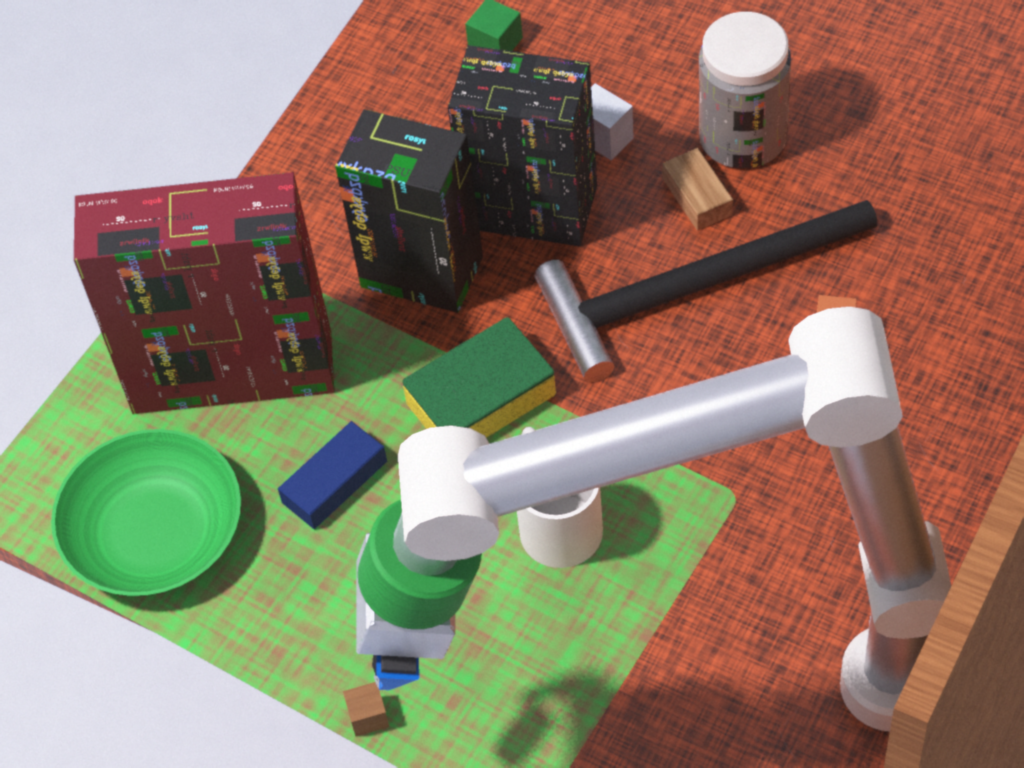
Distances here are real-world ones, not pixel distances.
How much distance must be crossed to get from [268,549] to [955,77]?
0.738 m

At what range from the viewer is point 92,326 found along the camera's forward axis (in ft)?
9.960

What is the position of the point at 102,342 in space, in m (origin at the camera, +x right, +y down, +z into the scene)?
(-0.345, -0.035, 1.984)

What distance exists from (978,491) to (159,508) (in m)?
0.650

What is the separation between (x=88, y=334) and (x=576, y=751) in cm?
144.3

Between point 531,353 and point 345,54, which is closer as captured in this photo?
point 531,353

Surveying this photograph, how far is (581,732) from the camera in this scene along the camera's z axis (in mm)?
1765

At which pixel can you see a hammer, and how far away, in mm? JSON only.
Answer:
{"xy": [682, 281], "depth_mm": 1950}

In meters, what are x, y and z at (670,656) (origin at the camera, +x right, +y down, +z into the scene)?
(0.121, 0.207, 1.794)

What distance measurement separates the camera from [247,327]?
1.851m

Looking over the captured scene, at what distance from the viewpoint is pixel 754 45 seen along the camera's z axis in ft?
6.392

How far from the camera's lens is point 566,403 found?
1.922 meters

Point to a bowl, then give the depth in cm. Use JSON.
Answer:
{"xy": [145, 512], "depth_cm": 188.8}

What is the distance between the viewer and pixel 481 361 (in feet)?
6.254

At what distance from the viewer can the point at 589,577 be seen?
1835 millimetres

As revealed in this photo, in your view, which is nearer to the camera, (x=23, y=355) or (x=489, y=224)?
(x=489, y=224)

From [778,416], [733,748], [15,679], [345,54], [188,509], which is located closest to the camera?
[778,416]

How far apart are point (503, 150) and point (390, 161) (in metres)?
0.109

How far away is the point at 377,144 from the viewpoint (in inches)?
73.39
